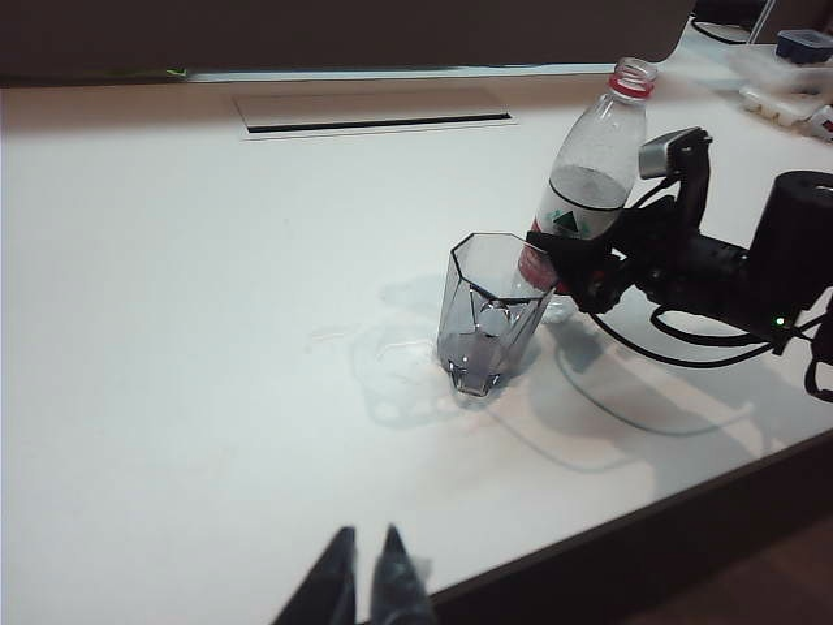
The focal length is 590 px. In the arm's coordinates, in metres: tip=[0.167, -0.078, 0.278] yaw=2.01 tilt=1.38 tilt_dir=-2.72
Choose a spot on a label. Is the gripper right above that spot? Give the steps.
Label: pixel (574, 222)
Where the gripper would land: below the image
Error right in the image ≈ 0.138 m
Error up in the image ≈ 0.356 m
Image right, in the arm's axes = (cos(yaw), sin(yaw)) = (cos(2.01), sin(2.01)) = (-0.425, 0.905)
Image up, in the arm's axes = (-sin(yaw), cos(yaw)) = (-0.905, -0.425)
Move = error right × image right + error up × image up = 0.138 × (-0.425, 0.905) + 0.356 × (-0.905, -0.425) = (-0.381, -0.026) m
Target = tip + move = (0.167, -0.078) + (-0.381, -0.026) = (-0.214, -0.104) m
Distance to move = √((-0.381)² + (-0.026)²) = 0.382 m
Lined up (within 0.02 m)? 0.382 ≥ 0.02, so no
